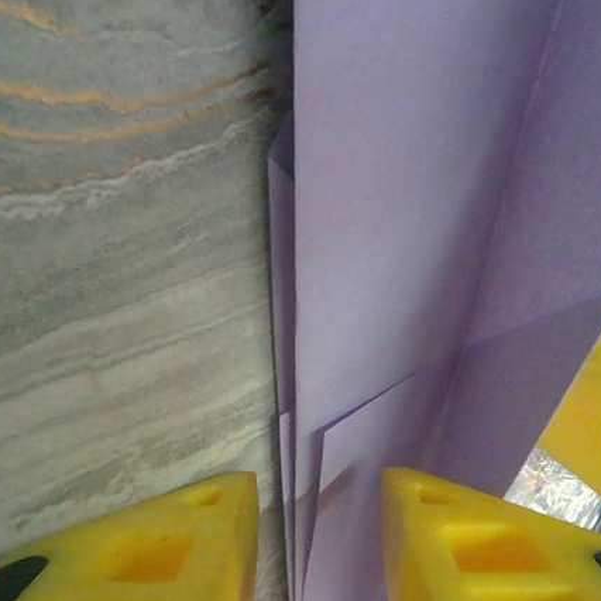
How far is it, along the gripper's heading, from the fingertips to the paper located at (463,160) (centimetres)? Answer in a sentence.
The axial distance from the jaws to the paper located at (463,160) is 2.9 cm.
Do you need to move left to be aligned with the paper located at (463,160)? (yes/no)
no
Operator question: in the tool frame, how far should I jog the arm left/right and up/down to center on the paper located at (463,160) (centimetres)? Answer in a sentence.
To line the gripper up with the paper located at (463,160) in its own frame, it should move 2.5 cm to the right and 5.1 cm up.
